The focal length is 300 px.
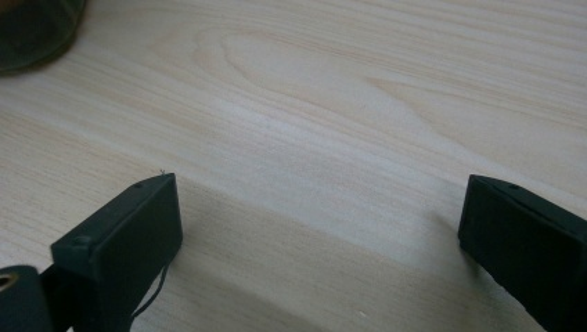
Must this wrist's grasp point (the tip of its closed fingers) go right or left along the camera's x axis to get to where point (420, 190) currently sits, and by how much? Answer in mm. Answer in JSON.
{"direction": "right", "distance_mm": 36}

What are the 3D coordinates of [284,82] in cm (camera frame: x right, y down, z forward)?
(-0.4, -3.6, 13.0)

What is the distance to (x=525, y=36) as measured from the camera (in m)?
0.142

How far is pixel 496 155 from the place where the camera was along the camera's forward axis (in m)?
0.113

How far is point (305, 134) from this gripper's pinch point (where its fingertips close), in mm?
20

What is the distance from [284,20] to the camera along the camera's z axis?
148mm

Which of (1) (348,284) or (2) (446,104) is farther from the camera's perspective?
(2) (446,104)

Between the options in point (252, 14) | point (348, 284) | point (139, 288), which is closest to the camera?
point (139, 288)

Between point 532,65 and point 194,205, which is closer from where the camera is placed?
point 194,205

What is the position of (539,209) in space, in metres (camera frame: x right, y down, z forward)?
(0.054, 0.010, 0.066)

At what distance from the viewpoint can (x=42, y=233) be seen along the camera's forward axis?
0.100 meters

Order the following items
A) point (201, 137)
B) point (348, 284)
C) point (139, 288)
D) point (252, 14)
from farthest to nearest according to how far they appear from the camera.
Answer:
point (252, 14), point (201, 137), point (348, 284), point (139, 288)

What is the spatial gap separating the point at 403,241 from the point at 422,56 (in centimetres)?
8.7

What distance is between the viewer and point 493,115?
0.400 feet

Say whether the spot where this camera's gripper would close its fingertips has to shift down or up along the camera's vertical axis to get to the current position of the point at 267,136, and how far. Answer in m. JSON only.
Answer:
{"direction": "up", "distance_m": 0.018}

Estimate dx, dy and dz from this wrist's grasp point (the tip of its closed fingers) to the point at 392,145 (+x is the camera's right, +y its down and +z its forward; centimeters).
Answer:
(2.9, -1.4, 0.3)

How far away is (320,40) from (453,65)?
0.200 feet

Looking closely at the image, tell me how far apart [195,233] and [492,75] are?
13.9 cm

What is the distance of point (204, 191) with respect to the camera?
107 millimetres

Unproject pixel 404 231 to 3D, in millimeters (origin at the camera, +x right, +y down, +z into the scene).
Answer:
(37, 22, 100)

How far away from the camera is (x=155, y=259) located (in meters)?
0.070

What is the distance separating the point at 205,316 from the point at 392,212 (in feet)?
0.223

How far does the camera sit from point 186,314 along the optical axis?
89mm

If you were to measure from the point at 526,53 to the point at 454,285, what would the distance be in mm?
115

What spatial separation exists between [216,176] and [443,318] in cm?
8.6

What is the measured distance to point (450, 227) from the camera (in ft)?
0.330

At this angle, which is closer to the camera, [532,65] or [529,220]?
[529,220]
